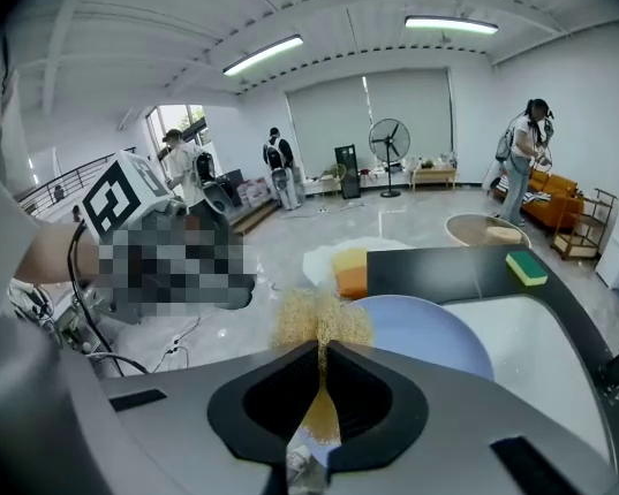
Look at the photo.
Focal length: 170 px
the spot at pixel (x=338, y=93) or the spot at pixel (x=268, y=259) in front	the spot at pixel (x=268, y=259)
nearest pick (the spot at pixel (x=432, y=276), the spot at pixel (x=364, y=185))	the spot at pixel (x=432, y=276)
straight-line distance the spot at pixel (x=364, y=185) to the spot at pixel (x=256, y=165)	2.63 m
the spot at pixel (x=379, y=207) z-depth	2.62 m
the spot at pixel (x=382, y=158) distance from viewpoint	2.79 m
